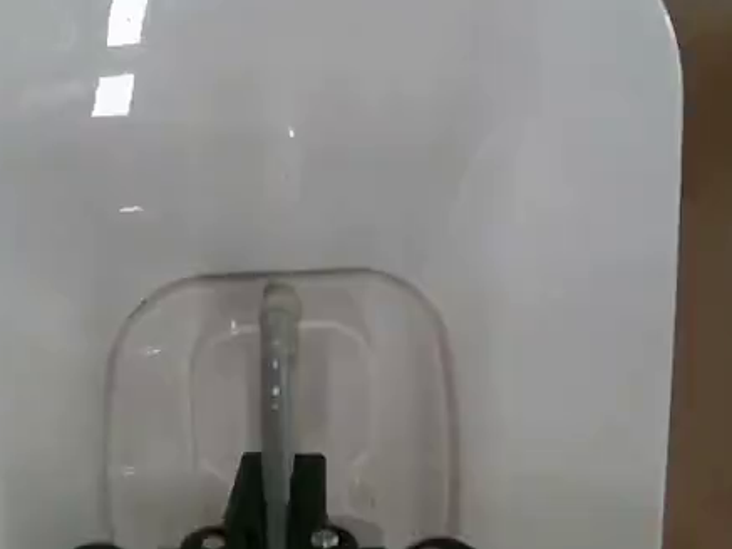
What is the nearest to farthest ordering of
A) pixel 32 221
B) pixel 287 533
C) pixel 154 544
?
pixel 287 533, pixel 32 221, pixel 154 544

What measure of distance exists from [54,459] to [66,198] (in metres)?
0.064

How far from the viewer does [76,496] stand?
158 millimetres

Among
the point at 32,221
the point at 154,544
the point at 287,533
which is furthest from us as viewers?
the point at 154,544

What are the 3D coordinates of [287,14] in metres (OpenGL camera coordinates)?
(-0.019, 0.062, -0.150)

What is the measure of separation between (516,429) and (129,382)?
10.4 centimetres

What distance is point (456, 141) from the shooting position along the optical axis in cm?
16.6

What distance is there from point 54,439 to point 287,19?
0.380 feet

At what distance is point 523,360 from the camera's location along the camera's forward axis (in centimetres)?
18.0

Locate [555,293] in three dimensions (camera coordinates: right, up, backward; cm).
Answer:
(5.1, -0.5, -17.9)

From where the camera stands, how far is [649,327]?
18.9 cm

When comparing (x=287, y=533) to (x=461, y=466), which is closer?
(x=287, y=533)

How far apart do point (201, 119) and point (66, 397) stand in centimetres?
7.5

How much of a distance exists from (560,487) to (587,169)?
0.296 ft

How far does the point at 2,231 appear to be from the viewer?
144mm

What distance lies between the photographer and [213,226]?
0.510 feet

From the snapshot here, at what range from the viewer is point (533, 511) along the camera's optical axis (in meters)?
0.190

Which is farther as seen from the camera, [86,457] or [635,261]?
[635,261]

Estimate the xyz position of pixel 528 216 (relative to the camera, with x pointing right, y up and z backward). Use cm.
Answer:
(4.2, 1.5, -17.3)

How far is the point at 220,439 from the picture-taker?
6.48 inches

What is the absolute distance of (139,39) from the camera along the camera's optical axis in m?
0.145

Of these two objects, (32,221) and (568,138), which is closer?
(32,221)

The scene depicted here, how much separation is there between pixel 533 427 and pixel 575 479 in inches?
0.88
